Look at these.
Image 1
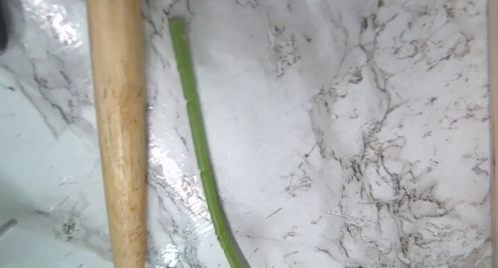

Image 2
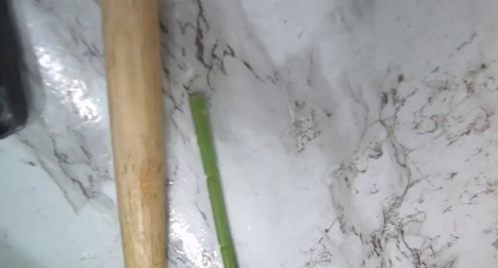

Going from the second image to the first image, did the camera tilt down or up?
Down.

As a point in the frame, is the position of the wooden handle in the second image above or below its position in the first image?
Below.

